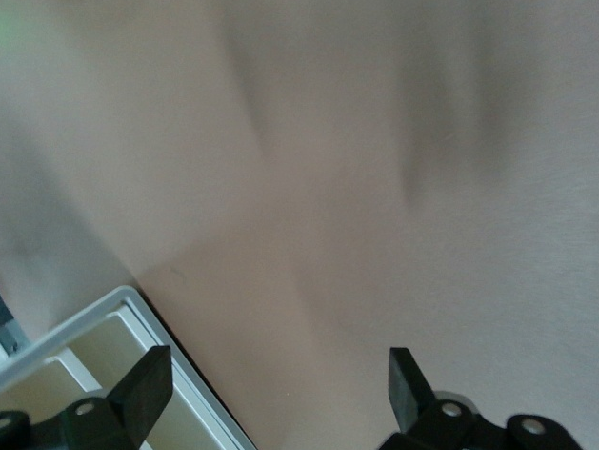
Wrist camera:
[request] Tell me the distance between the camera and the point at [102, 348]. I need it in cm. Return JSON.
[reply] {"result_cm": 37.3}
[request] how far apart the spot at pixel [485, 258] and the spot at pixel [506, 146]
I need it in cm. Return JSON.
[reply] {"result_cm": 6.3}
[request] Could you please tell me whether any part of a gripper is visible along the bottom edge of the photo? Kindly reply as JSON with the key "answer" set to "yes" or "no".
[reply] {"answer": "yes"}
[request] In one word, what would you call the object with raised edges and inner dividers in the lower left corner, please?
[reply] Tray
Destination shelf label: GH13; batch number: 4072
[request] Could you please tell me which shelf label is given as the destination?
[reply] Shelf label GH13
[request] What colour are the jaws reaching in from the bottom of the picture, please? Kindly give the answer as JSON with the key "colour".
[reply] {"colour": "black"}
